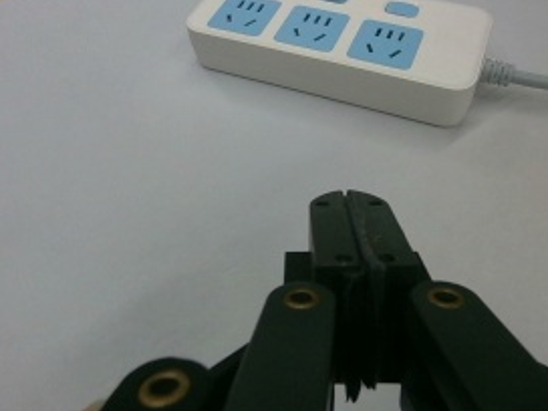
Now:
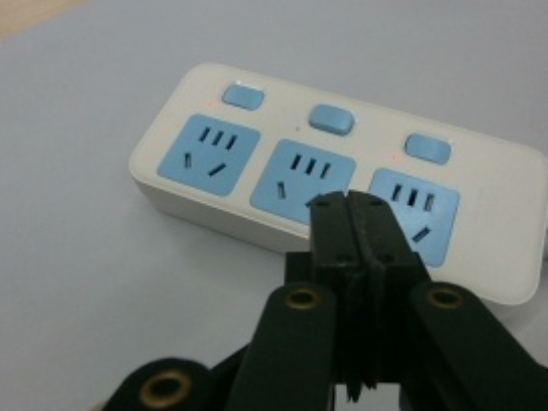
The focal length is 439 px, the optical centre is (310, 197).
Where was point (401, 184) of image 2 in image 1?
[382, 27]
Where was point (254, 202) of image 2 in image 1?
[278, 38]
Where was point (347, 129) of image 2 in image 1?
out of view
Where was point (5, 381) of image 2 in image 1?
[97, 164]
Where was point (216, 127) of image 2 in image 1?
[249, 0]
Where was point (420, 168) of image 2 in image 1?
[395, 19]
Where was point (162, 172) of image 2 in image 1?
[211, 25]
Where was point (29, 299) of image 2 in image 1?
[111, 120]
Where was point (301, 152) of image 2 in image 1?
[310, 12]
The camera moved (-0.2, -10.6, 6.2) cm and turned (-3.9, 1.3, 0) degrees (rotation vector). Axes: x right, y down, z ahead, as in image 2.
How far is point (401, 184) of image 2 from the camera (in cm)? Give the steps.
Same point in image 1: (382, 27)
Lens distortion: small
Corrected for the turn = (382, 27) rotated by (3.9, -1.3, 0) degrees = (374, -8)
Disparity in y = -8 − 184 = -192 px
Pixels from centre = -8 − 197 = -205 px
Depth = (focal length × move down − pixels from centre × move ahead) ÷ disparity = (439 × (-10.6) − (-205) × 6.2) ÷ (-192) = (-4653.4 − (-1271)) ÷ (-192) = -3382.4 ÷ (-192) = 17.6 cm
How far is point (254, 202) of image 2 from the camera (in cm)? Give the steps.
Same point in image 1: (278, 38)
Lens distortion: small
Corrected for the turn = (278, 38) rotated by (3.9, -1.3, 0) degrees = (267, 3)
Disparity in y = 3 − 202 = -199 px
Pixels from centre = 3 − 197 = -194 px
Depth = (focal length × move down − pixels from centre × move ahead) ÷ disparity = (439 × (-10.6) − (-194) × 6.2) ÷ (-199) = (-4653.4 − (-1202.8)) ÷ (-199) = -3450.6 ÷ (-199) = 17.3 cm
